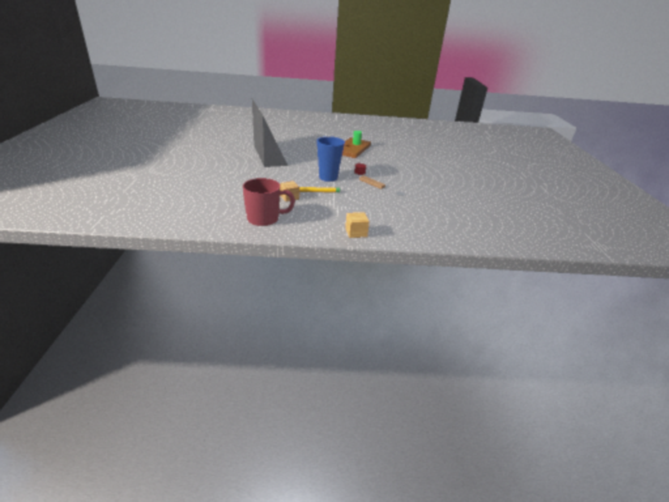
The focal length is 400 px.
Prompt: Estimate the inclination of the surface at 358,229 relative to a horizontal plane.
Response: 89°

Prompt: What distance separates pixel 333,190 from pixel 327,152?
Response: 9 centimeters

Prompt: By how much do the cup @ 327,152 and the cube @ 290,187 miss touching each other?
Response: 10 centimeters

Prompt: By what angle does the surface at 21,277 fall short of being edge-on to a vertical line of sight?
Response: 0°

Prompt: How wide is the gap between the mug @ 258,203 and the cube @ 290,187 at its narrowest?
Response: 5 centimeters

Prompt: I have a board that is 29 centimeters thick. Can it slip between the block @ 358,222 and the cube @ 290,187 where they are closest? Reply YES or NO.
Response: NO

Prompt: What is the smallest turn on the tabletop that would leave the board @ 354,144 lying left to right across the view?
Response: 66°

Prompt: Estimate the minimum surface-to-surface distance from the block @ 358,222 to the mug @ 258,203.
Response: 10 centimeters

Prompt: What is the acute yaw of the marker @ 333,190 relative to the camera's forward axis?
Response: 81°

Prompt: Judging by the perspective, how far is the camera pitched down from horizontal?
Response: 34°

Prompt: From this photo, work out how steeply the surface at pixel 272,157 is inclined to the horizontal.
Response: 90°

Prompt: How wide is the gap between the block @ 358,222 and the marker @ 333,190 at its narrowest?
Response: 16 centimeters

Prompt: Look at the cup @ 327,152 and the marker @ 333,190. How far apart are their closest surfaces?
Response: 5 centimeters

